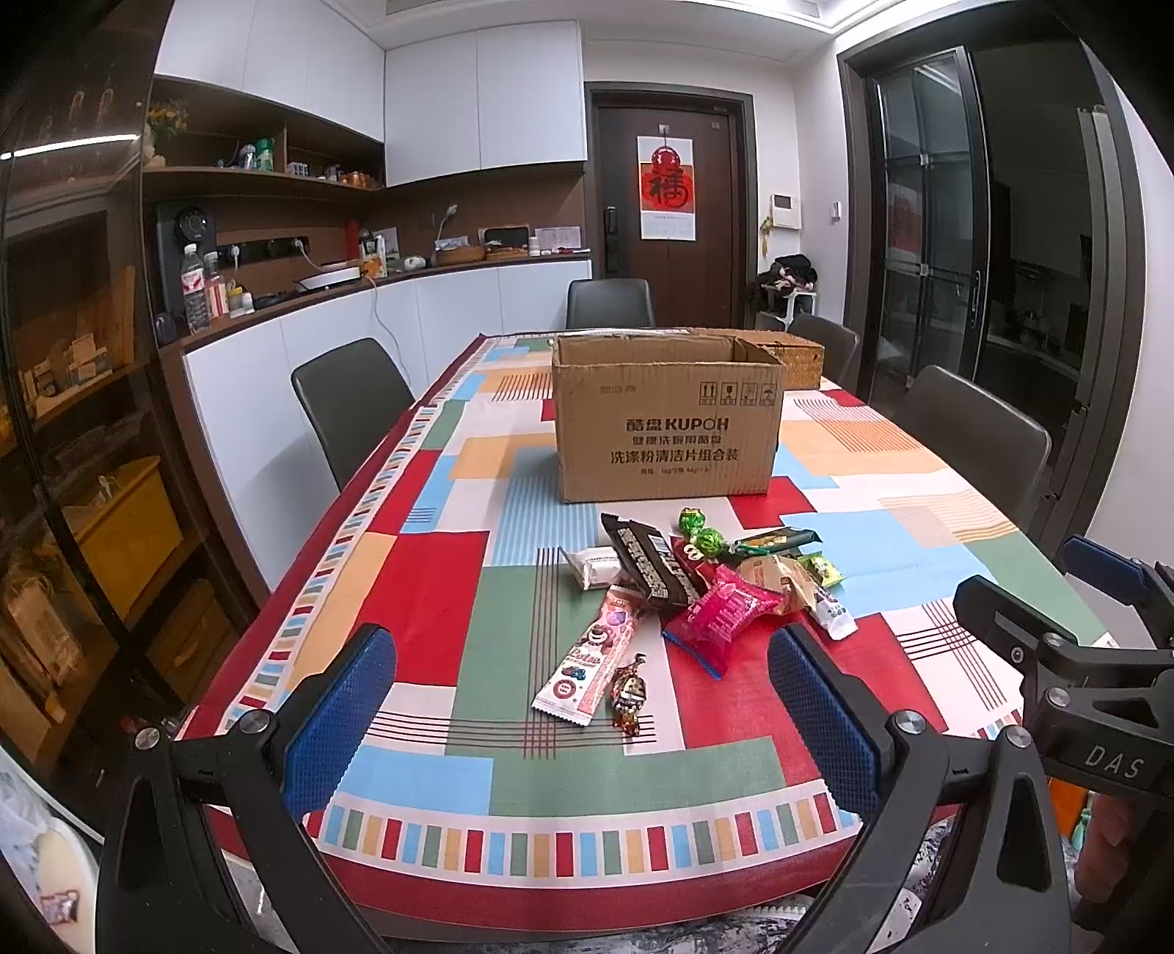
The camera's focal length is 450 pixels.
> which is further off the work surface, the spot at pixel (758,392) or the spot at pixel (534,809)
spot at pixel (758,392)
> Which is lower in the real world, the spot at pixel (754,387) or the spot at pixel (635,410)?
spot at pixel (635,410)
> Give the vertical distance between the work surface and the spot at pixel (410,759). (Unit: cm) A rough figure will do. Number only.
0
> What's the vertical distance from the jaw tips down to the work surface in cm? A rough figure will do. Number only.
15
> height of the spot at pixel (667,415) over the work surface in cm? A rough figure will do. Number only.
10
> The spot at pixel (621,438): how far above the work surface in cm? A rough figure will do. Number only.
8
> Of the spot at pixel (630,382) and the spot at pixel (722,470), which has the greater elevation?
spot at pixel (630,382)
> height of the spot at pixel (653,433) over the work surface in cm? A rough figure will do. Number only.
8
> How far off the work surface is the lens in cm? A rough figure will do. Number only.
25
